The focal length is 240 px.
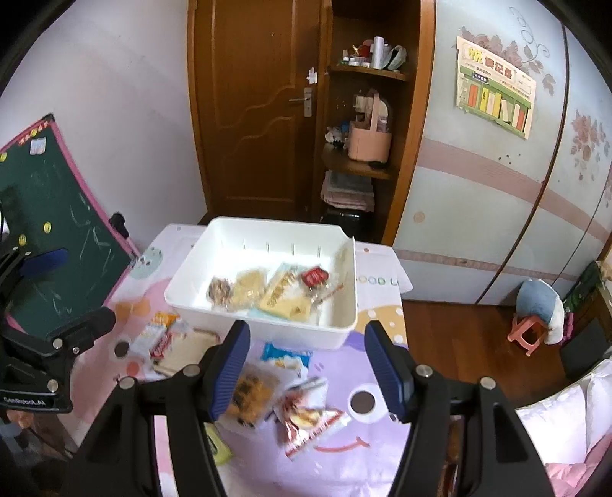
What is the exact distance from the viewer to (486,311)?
1.23 meters

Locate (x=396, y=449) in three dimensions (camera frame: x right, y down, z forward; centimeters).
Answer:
(13.4, 27.7, 24.7)

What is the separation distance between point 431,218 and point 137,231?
57.63 inches

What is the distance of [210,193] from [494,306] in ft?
7.60

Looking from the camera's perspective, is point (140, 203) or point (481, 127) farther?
point (140, 203)

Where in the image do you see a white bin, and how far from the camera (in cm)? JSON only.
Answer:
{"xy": [192, 282], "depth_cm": 42.5}

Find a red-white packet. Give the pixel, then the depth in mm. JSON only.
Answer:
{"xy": [308, 417], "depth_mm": 247}

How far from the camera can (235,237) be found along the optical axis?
0.53 metres

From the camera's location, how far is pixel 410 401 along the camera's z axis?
63 millimetres

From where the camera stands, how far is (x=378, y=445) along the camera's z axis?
0.26m

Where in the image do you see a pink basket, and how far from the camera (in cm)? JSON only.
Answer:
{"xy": [369, 142], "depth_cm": 86.6}

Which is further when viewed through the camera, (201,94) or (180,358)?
(201,94)

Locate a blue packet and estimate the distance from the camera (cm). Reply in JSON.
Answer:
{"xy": [284, 354], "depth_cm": 34.6}

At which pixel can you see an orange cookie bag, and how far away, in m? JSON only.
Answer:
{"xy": [250, 393], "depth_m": 0.278}

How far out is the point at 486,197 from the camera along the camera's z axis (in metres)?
0.77

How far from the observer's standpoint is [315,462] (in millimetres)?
239

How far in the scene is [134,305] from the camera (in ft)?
1.37

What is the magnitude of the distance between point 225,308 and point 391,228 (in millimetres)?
787

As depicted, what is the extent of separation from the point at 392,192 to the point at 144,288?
904 millimetres

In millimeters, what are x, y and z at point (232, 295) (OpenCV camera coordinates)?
(-138, 60, 418)

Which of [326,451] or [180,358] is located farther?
[180,358]

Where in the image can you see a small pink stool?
(530, 333)

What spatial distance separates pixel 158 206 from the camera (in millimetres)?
1165
